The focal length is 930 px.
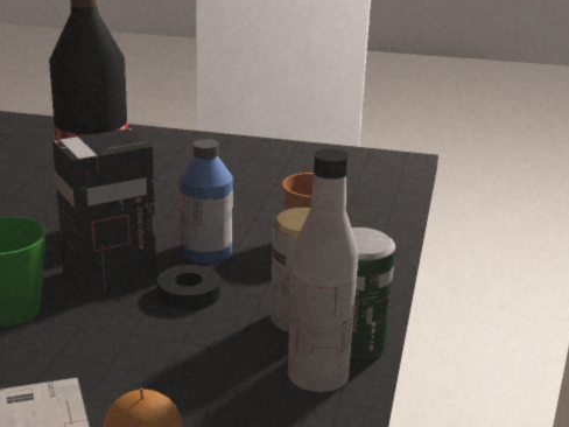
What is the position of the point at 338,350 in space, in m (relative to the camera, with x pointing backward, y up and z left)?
(-0.879, -0.129, -0.051)

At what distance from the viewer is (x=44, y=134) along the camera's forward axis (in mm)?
1505

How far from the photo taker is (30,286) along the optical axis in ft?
3.170

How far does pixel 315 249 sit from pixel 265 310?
0.210 metres

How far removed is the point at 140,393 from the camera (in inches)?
30.13

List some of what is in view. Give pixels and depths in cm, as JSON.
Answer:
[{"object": "bottle", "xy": [323, 281], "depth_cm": 84.3}, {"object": "cup", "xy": [7, 273], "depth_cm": 93.9}, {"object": "box", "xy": [105, 209], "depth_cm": 101.2}]

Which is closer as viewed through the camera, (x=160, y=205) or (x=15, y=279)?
(x=15, y=279)

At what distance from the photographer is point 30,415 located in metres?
0.805

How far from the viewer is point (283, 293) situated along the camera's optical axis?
0.964m

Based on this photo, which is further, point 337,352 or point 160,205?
point 160,205

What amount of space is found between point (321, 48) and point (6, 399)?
2.261 m

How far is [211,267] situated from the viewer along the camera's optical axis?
43.75 inches

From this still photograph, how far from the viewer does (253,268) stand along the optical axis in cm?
111.3

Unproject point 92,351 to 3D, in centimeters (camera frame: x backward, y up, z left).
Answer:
(-93.8, -14.1, 19.6)

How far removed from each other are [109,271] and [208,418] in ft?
0.870

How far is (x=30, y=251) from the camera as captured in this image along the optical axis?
944 millimetres

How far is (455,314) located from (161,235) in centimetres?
174.6
